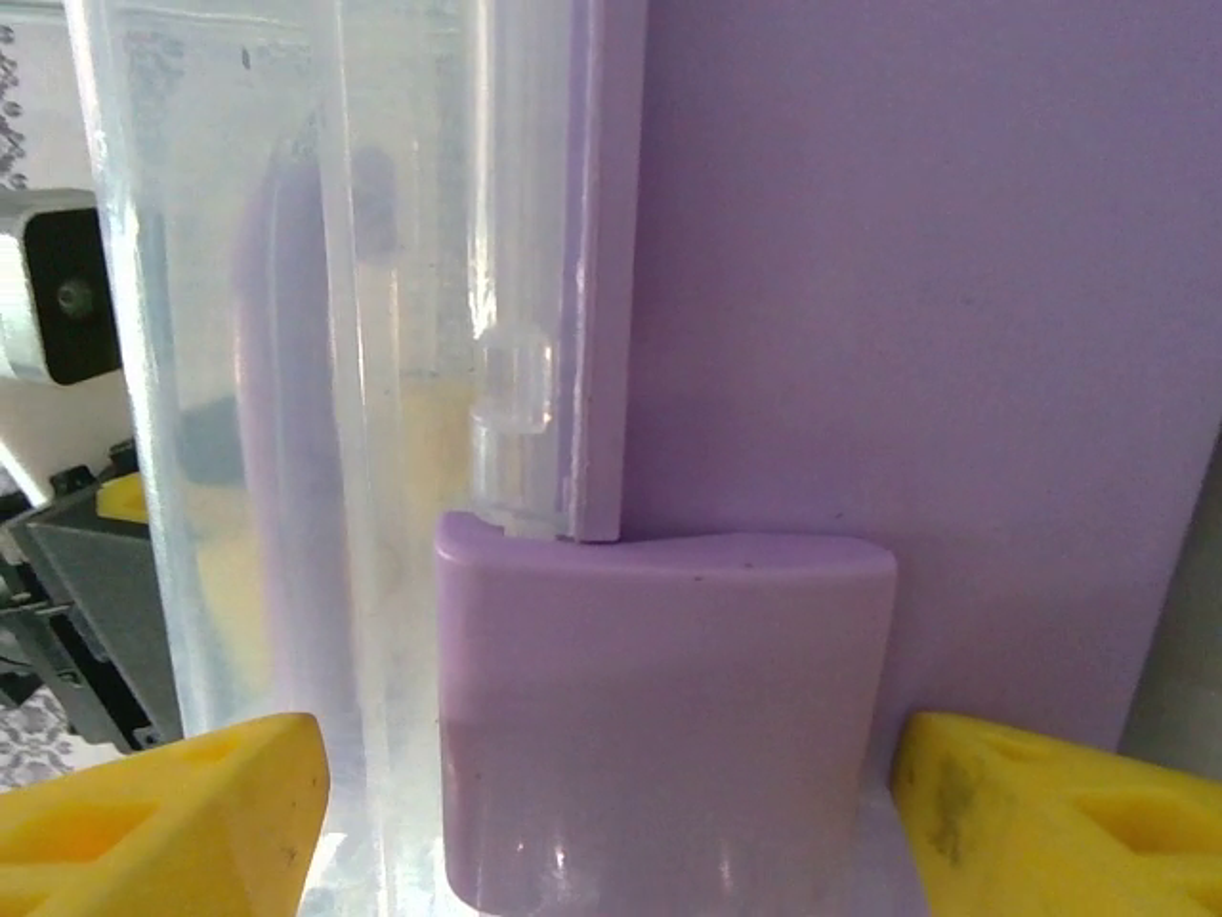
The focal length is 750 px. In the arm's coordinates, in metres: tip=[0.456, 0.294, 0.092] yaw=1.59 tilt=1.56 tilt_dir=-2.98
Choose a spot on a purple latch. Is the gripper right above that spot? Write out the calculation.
Purple latch: at (667, 726)
Where the gripper would land: (862, 760)
Error right in the picture ≈ 0.016 m (measured in the arm's xy plane; from this camera angle, the point appears left of the landing spot)
Error up in the picture ≈ -0.008 m (measured in the arm's xy plane; from this camera angle, the point appears above the landing spot)
Picture right, in the arm's axes = (cos(yaw), sin(yaw)) = (cos(1.59), sin(1.59)) = (-0.019, 1.000)
Picture up, in the arm's axes = (-sin(yaw), cos(yaw)) = (-1.000, -0.019)
Move = error right × picture right + error up × picture up = 0.016 × (-0.019, 1.000) + (-0.008) × (-1.000, -0.019) = (0.008, 0.016) m
Goal = tip + move = (0.456, 0.294) + (0.008, 0.016) = (0.464, 0.310) m
Length of the move = √(0.008² + 0.016²) = 0.018 m
Lined up (within 0.02 m)? 0.018 < 0.02, so yes
